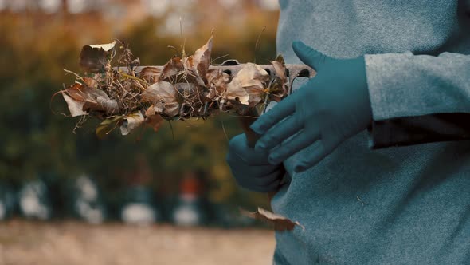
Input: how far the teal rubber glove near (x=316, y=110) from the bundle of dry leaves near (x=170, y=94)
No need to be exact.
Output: around 0.2 m
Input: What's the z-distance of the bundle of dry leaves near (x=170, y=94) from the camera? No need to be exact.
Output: around 1.3 m
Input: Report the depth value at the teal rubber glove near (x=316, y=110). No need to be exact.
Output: around 1.2 m
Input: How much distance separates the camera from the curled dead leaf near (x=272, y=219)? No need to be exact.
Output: around 1.3 m
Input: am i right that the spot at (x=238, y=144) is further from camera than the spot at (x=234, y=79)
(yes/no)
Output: yes
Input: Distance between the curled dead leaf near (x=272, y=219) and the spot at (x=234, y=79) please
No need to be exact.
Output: around 0.2 m
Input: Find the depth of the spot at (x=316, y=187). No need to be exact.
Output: around 1.4 m
